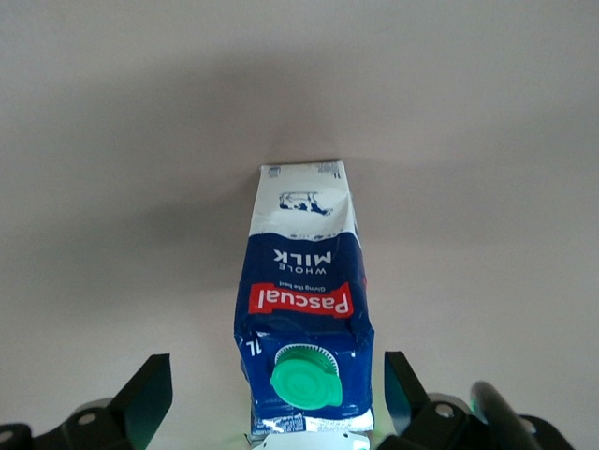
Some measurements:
the spot at column 138, row 146 z distance from camera: 322 millimetres
the green cap @ column 303, row 377 range from camera: 173 millimetres
direct distance the green cap @ column 303, row 377–the spot at column 138, row 146: 253 millimetres
depth at the spot at column 364, row 376: 180 millimetres
